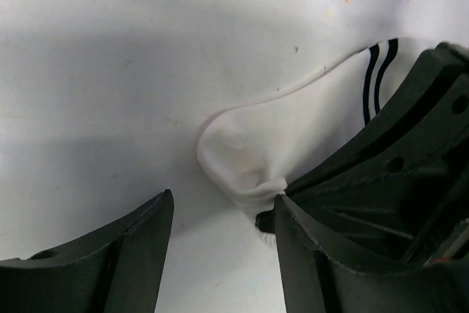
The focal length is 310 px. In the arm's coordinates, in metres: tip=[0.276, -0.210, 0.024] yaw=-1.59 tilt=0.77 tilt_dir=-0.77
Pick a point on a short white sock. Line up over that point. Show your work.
Short white sock: pixel (255, 148)
Going straight down, the gripper lands at: (205, 187)
Error right in the image ≈ 0.031 m
Error up in the image ≈ 0.017 m
Image right, in the arm's axes = (cos(yaw), sin(yaw)) = (cos(-1.59), sin(-1.59)) = (-0.019, -1.000)
Image up, in the arm's axes = (-sin(yaw), cos(yaw)) = (1.000, -0.019)
Move = error right × image right + error up × image up = 0.031 × (-0.019, -1.000) + 0.017 × (1.000, -0.019) = (0.016, -0.031) m
Target = tip + move = (0.276, -0.210) + (0.016, -0.031) = (0.292, -0.241) m
Length of the move = √(0.016² + (-0.031)²) = 0.035 m
Lined up already (within 0.02 m)? 0.035 ≥ 0.02, so no
